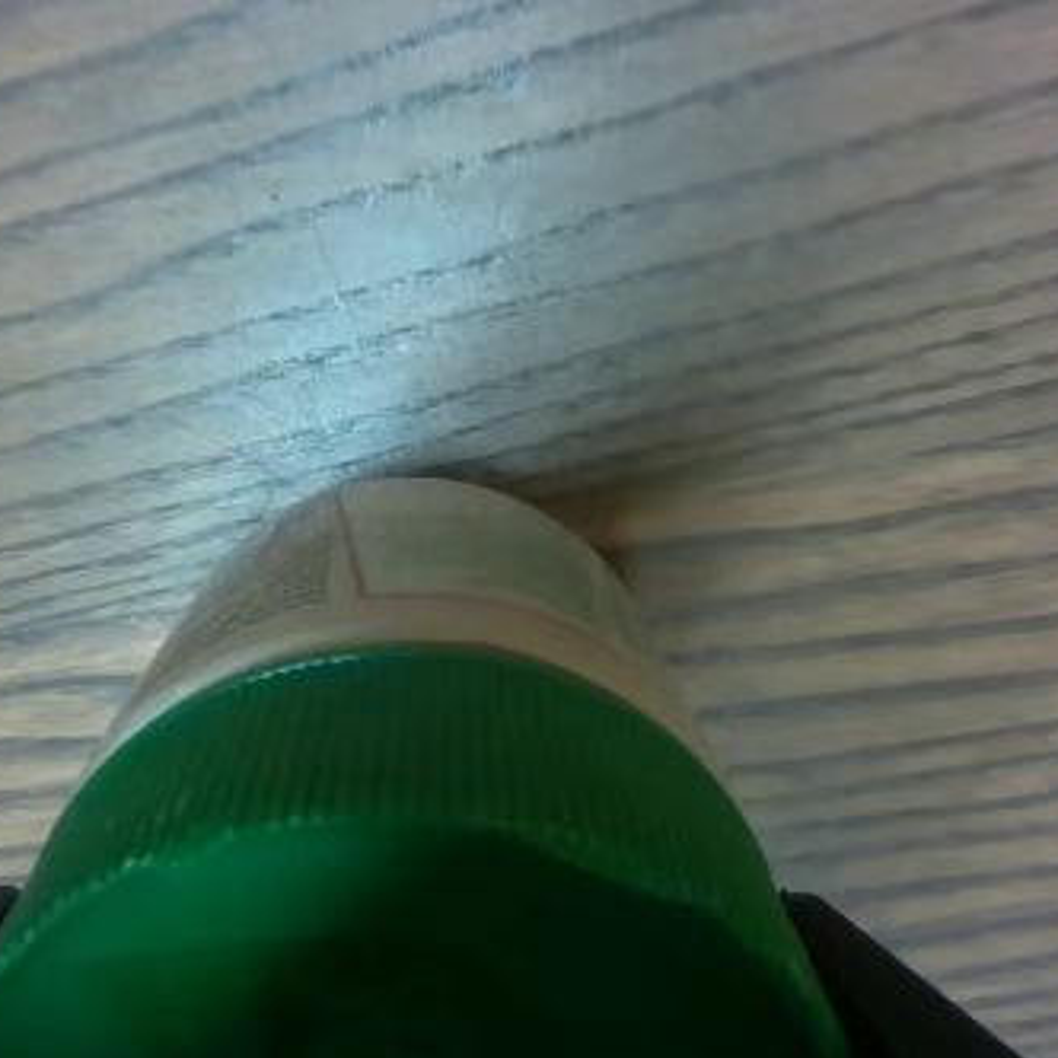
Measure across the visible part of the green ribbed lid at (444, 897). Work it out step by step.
Real size ≈ 5.2 cm
Opposite edges: (23, 897), (775, 897)
Size in pixels = 775 − 23 = 752 px
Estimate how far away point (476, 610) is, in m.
0.091
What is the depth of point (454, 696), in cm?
7.5
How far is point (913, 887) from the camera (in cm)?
15.6
